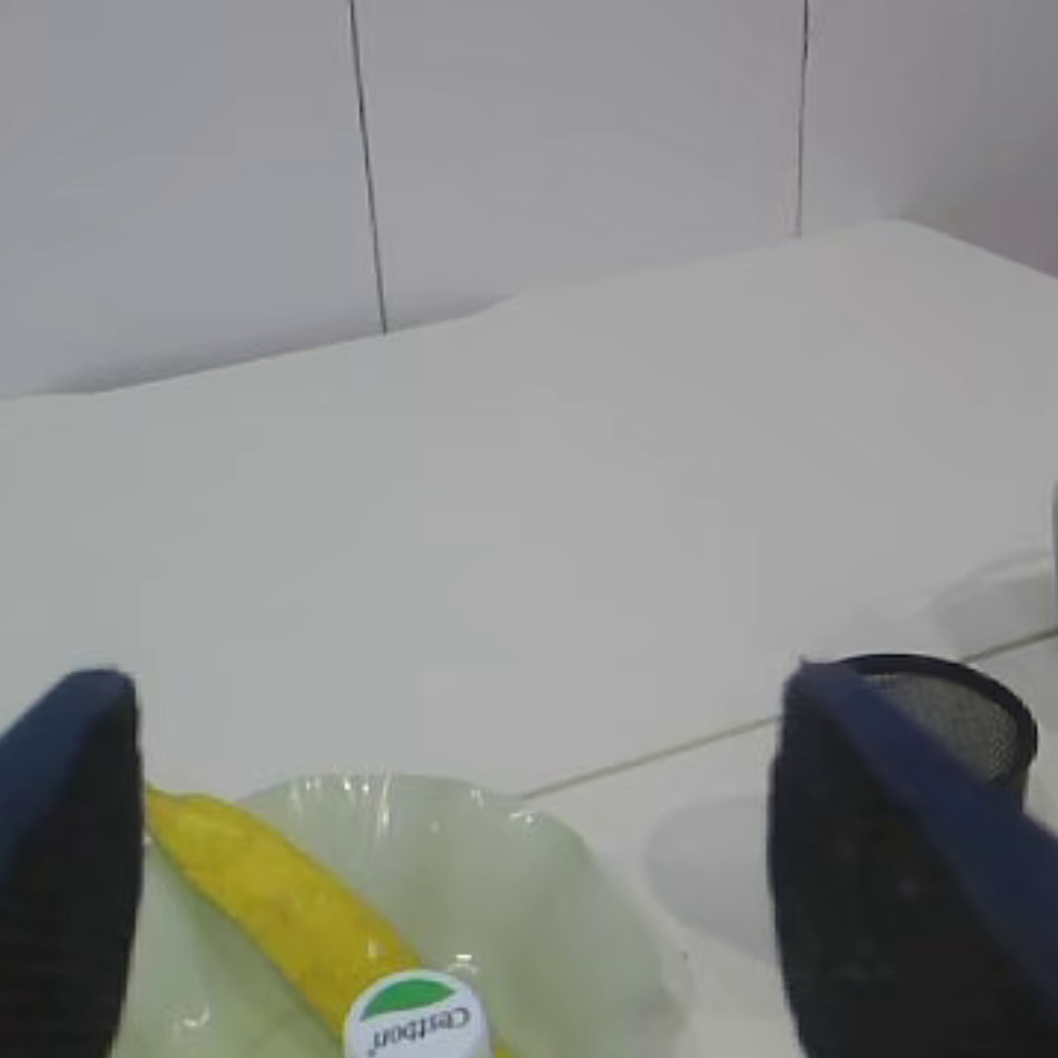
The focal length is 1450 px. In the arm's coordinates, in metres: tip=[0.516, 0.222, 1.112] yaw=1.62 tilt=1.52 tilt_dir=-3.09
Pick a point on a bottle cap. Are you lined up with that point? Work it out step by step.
Bottle cap: at (417, 1038)
Where the gripper would land if lowered vertically: below the image
Gap right in the image ≈ -0.012 m
Gap up in the image ≈ 0.137 m
Image right, in the arm's axes = (cos(yaw), sin(yaw)) = (cos(1.62), sin(1.62)) = (-0.049, 0.999)
Image up, in the arm's axes = (-sin(yaw), cos(yaw)) = (-0.999, -0.049)
Move = gap right × image right + gap up × image up = -0.012 × (-0.049, 0.999) + 0.137 × (-0.999, -0.049) = (-0.136, -0.019) m
Goal = tip + move = (0.516, 0.222) + (-0.136, -0.019) = (0.380, 0.203) m
Length of the move = √((-0.136)² + (-0.019)²) = 0.137 m
Lined up (within 0.02 m)? 0.137 ≥ 0.02, so no
